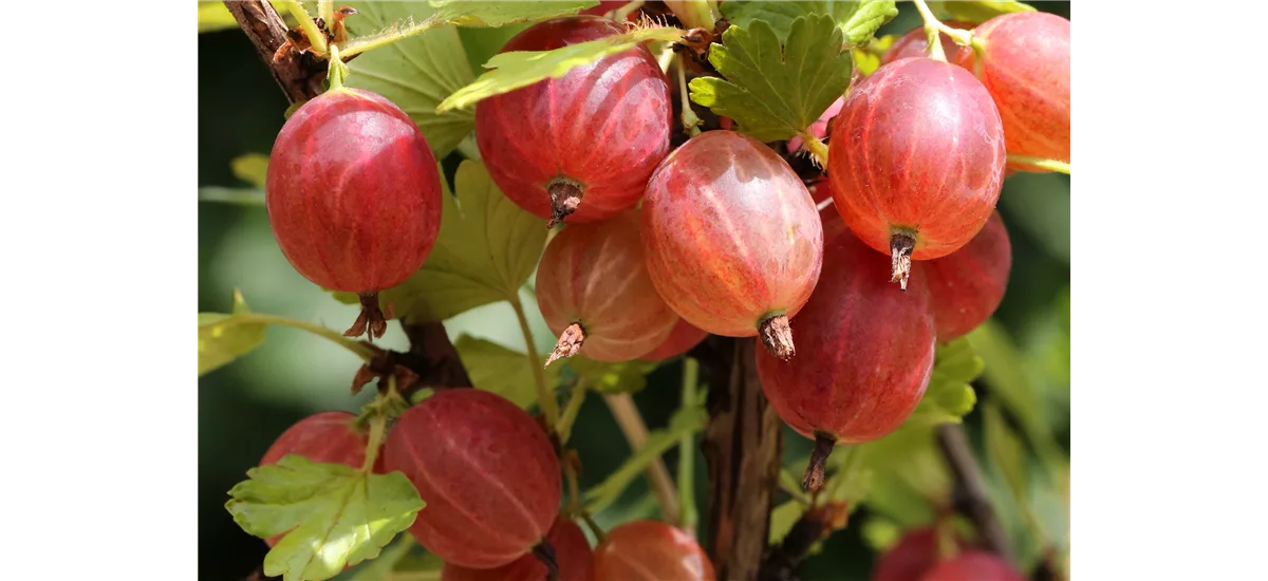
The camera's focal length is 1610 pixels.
End to end, the red gooseberry @ 852,355 spans about 2.6 centimetres.
To fit around the red gooseberry @ 852,355, the fingers should spread 1.8 centimetres.
The range from the camera to the red gooseberry @ 852,355 is 17.0 centimetres.
